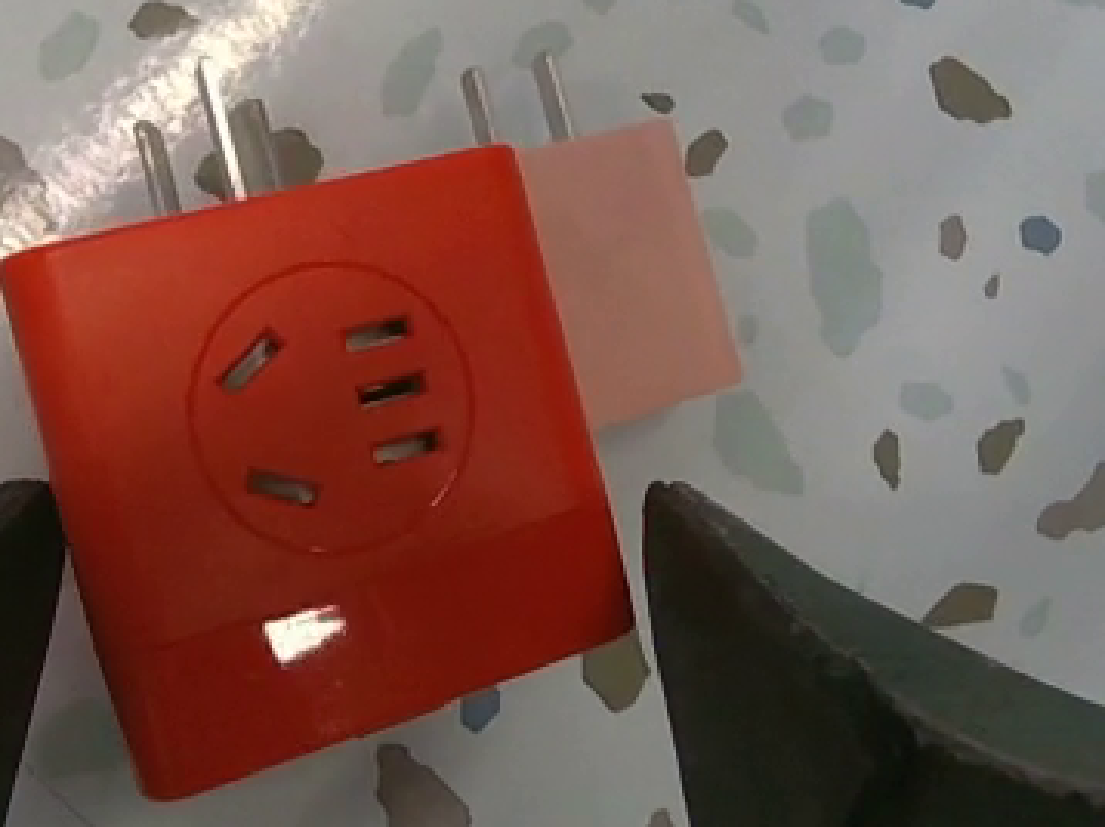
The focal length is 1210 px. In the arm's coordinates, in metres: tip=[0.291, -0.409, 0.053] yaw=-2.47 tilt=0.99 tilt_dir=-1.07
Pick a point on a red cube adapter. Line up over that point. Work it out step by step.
Red cube adapter: pixel (310, 402)
Where the gripper would land: (348, 504)
Offset right in the picture ≈ -0.008 m
Offset up in the picture ≈ 0.012 m
Picture right, in the arm's axes = (cos(yaw), sin(yaw)) = (cos(-2.47), sin(-2.47)) = (-0.783, -0.622)
Picture up, in the arm's axes = (-sin(yaw), cos(yaw)) = (0.622, -0.783)
Move = offset right × picture right + offset up × picture up = -0.008 × (-0.783, -0.622) + 0.012 × (0.622, -0.783) = (0.014, -0.004) m
Target = tip + move = (0.291, -0.409) + (0.014, -0.004) = (0.305, -0.413) m
Length of the move = √(0.014² + (-0.004)²) = 0.015 m
Lined up before the move (within 0.02 m)? 0.015 < 0.02, so yes
